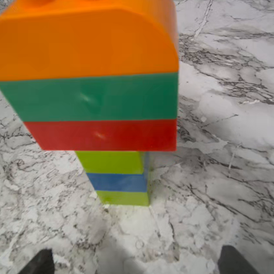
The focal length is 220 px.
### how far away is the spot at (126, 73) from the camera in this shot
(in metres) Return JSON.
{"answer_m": 0.066}

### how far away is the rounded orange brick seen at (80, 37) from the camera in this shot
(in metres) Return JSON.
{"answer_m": 0.059}

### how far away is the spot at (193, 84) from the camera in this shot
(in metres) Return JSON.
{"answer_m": 0.209}

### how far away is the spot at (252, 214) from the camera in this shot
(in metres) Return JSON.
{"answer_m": 0.132}

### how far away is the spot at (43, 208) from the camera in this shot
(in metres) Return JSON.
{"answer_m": 0.151}

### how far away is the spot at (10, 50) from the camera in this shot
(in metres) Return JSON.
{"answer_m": 0.063}

